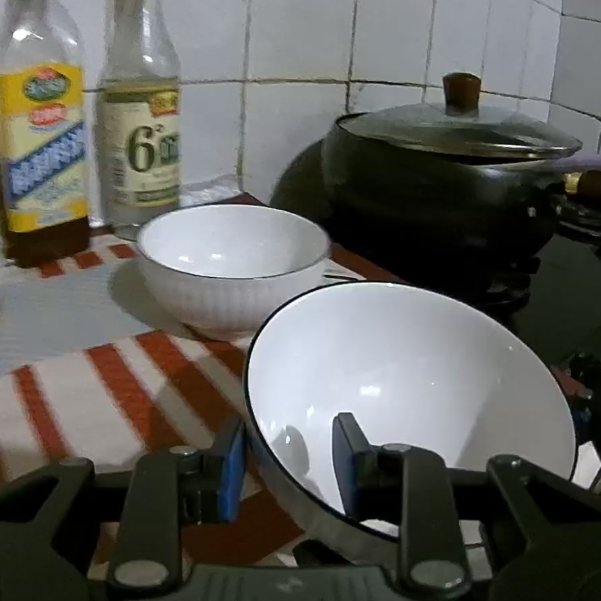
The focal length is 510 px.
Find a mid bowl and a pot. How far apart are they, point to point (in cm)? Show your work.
Mid bowl: pixel (221, 284), depth ~ 26.1 cm
Pot: pixel (451, 177), depth ~ 39.4 cm
Offset in the image plane ~ 19.6 cm
Depth offset = 39.4 - 26.1 = 13.3 cm
Distance = sqrt(offset in the image plane**2 + depth offset**2) = sqrt(19.6**2 + 13.3**2) = 23.7 cm
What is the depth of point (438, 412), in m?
0.204
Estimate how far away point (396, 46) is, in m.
0.602
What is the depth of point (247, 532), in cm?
19.5
